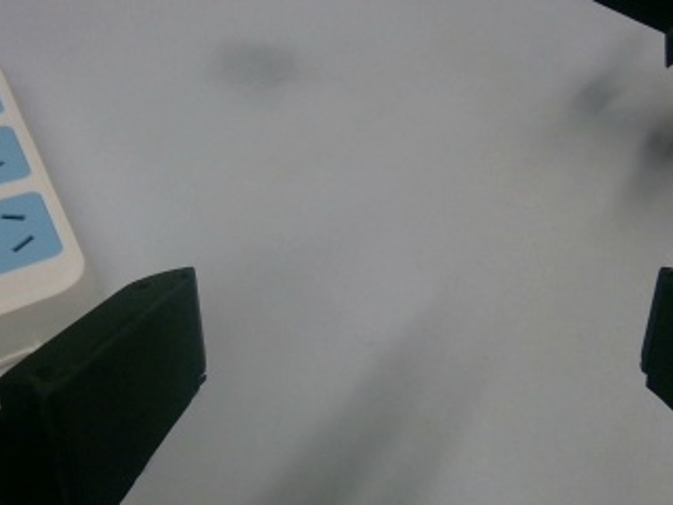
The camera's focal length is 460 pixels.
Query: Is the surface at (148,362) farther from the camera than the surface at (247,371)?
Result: nope
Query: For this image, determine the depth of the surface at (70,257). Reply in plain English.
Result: 172 mm.
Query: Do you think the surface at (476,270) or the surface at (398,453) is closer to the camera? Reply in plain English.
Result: The surface at (398,453) is in front.
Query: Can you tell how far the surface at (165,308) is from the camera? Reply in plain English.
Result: It's roughly 78 mm from the lens.
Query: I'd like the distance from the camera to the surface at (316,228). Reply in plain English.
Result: About 235 mm.
